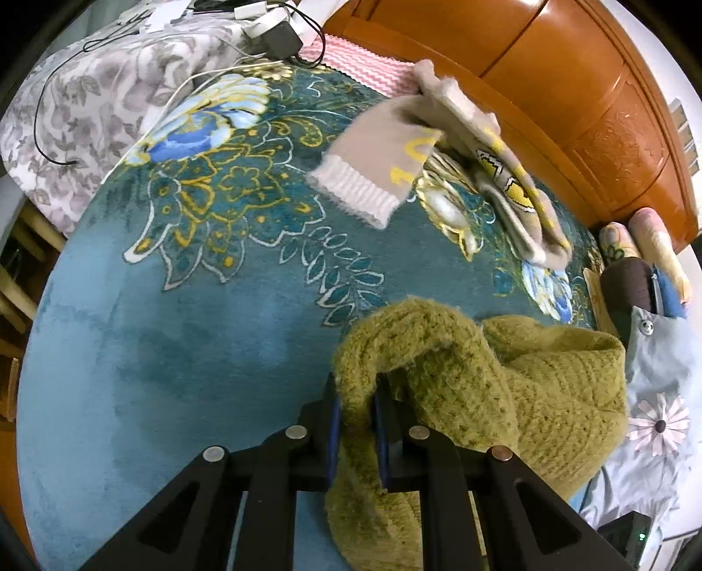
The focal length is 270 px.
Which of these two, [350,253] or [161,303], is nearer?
[161,303]

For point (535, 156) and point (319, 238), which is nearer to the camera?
point (319, 238)

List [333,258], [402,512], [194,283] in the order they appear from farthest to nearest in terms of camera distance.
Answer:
1. [333,258]
2. [194,283]
3. [402,512]

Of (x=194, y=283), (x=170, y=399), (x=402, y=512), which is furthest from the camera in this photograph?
(x=194, y=283)

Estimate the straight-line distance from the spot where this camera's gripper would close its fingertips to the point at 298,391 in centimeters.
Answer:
4.9

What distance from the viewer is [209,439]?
0.125 m

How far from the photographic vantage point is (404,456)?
2.76 inches

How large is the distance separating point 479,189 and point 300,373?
0.346 m

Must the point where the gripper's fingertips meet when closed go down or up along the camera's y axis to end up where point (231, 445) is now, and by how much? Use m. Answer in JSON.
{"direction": "down", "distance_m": 0.046}

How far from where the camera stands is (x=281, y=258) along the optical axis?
0.619ft

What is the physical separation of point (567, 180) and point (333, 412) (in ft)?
2.625

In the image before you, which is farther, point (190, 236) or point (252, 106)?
point (252, 106)

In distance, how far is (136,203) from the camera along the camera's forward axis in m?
0.152

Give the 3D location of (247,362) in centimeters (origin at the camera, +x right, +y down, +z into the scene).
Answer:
(-6.5, 3.5, 15.3)

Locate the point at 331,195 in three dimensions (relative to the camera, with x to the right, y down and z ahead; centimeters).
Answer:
(-1.9, -9.7, 22.4)

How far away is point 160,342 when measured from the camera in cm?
13.3

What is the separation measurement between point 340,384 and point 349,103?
373 mm

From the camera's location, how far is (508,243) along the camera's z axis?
33.3 centimetres

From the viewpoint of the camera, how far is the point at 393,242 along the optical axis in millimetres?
240

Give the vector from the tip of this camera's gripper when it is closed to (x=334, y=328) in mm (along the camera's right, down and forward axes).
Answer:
(-13, -19, 56)

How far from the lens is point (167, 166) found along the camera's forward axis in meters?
0.172

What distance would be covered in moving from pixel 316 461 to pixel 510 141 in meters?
0.692

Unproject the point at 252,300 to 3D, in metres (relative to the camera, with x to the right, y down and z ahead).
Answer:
(-0.067, -0.003, 0.169)

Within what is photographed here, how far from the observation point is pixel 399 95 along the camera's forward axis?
352 millimetres

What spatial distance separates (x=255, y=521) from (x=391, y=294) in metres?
0.190

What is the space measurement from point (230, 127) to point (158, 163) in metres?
0.084

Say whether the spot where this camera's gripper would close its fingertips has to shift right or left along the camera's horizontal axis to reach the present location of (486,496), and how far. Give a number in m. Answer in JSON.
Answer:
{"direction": "right", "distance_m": 0.037}
